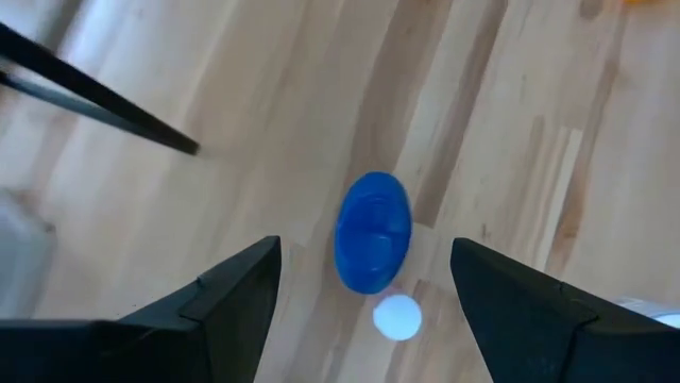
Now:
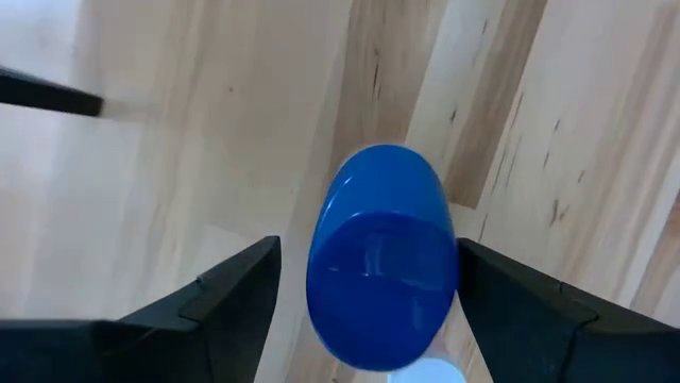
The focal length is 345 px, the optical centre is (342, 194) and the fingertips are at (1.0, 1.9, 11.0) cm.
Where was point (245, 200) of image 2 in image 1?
[282, 218]
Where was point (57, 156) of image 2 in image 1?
[160, 180]
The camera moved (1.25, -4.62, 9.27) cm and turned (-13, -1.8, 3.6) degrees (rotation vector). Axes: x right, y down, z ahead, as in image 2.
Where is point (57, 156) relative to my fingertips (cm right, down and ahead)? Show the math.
Same point in image 1: (160, 180)
Lens distortion: small
Corrected for the turn = (160, 180) rotated by (13, 1.8, -3.6) degrees = (165, 112)
Parallax in x = 165 - 57 = 108 px
Pixels from centre = 165 - 342 = -177 px
Depth = (focal length * move right - pixels from centre * move ahead) / parallax = (345 * 1.25 - (-177) * 9.27) / 108 = (431.25 - (-1640.79)) / 108 = 2072.04 / 108 = 19.2 cm
Right of the camera = (x - centre x) * depth / focal length = (57 - 342) * 19.2 / 345 = -15.9 cm
Down from the camera = (y - centre y) * depth / focal length = (156 - 194) * 19.2 / 345 = -2.1 cm
Offset = (right, down, depth) - fingertips = (-15.9, -2.1, 19.2) - (1.0, 1.9, 11.0) = (-16.9, -4.0, 8.2) cm
Between the fingers? no
